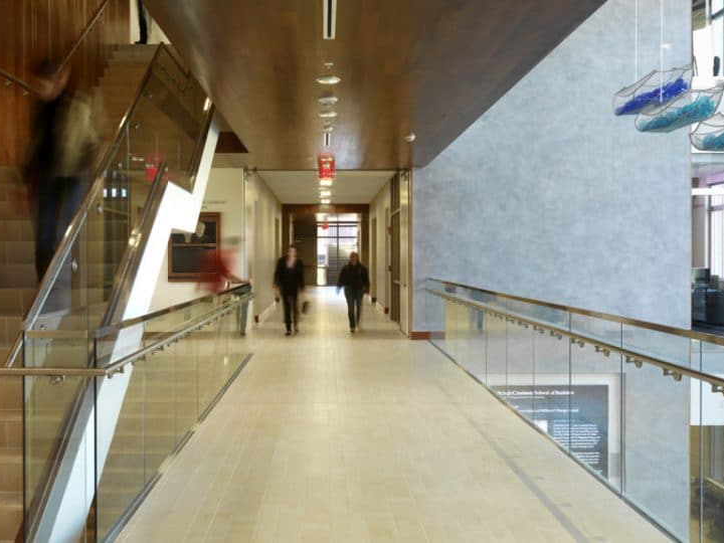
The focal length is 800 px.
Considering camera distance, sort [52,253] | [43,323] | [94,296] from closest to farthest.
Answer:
[43,323]
[94,296]
[52,253]

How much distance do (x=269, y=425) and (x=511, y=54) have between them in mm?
3616

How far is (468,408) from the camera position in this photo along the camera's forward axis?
7540 mm

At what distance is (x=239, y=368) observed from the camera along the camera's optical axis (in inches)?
389

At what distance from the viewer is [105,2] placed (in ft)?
33.5

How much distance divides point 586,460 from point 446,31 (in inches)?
123

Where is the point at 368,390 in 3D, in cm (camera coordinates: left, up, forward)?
(-7, -127, 853)

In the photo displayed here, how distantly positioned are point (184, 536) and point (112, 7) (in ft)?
29.8

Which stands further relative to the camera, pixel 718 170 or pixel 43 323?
pixel 718 170

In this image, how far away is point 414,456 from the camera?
227 inches

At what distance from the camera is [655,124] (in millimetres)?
10719

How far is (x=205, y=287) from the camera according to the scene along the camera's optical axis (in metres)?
14.7

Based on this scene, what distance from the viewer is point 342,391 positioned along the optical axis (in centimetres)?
844

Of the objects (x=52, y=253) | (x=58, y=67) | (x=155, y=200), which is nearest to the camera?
(x=52, y=253)

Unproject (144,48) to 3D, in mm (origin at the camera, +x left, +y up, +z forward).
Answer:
(3094, 3175, 11610)

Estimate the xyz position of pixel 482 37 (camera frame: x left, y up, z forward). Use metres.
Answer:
(-0.87, 1.70, 5.77)

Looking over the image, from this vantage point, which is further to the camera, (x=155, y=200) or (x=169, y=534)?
(x=155, y=200)

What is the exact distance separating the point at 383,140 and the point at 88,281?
6.72m

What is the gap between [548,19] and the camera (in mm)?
5302

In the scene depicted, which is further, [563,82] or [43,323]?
[563,82]

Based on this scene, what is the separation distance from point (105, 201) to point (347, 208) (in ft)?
72.3

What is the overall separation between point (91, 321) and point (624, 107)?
28.3ft

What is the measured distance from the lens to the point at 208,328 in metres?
7.24
